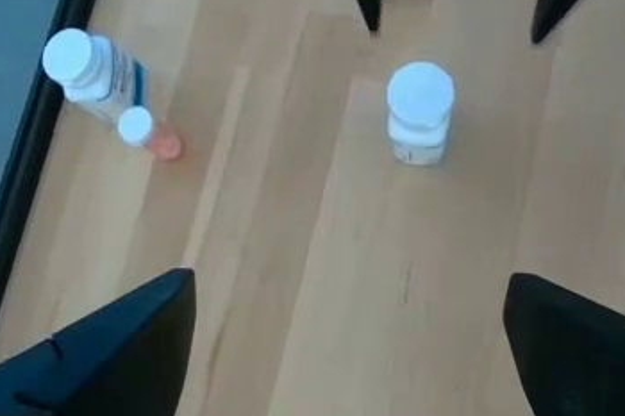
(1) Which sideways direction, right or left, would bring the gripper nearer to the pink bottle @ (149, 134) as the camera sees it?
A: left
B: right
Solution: A: left
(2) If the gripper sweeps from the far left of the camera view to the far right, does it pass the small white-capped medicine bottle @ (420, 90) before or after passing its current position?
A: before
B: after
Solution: B: after
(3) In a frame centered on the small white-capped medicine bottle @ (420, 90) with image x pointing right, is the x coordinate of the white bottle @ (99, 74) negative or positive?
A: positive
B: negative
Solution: B: negative
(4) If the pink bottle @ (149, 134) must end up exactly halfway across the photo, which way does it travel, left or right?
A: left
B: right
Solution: B: right
